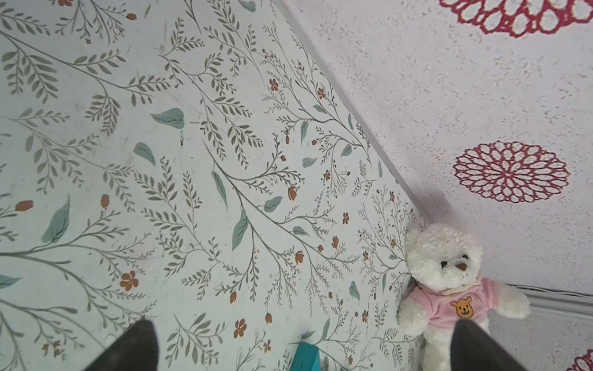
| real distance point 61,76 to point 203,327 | 23.8 centimetres. |
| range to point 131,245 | 30.1 centimetres. |
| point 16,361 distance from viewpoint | 24.9 centimetres. |
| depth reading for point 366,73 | 51.2 centimetres. |
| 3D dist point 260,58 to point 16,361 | 33.2 centimetres. |
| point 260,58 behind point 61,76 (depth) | 14.5 centimetres. |
